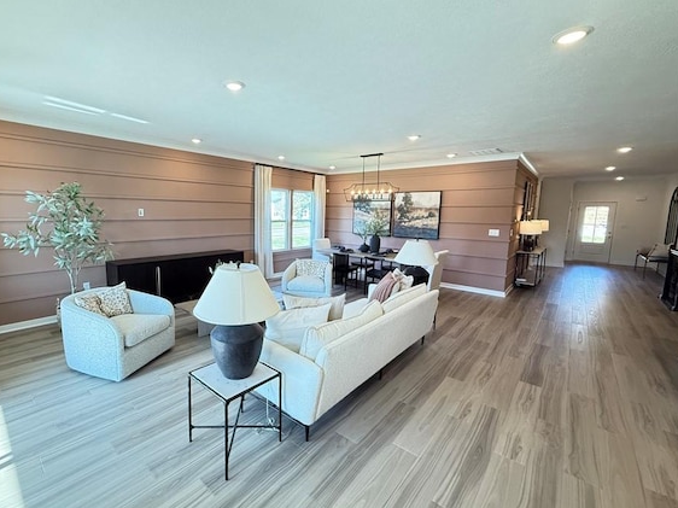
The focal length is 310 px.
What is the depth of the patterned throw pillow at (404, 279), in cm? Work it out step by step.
Endpoints: (399, 268), (399, 292)
Physical span ≈ 28.3 cm
Apparent span = 292 - 268 = 24 px
Depth = focal length * physical span / apparent span = 310 * 28.3 / 24 = 365.5 cm
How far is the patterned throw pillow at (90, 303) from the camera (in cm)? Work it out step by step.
Endpoints: (74, 302), (103, 311)
Physical span ≈ 30.3 cm
Apparent span = sqrt((103 - 74)^2 + (311 - 302)^2) = 30 px
Depth = focal length * physical span / apparent span = 310 * 30.3 / 30 = 313.1 cm
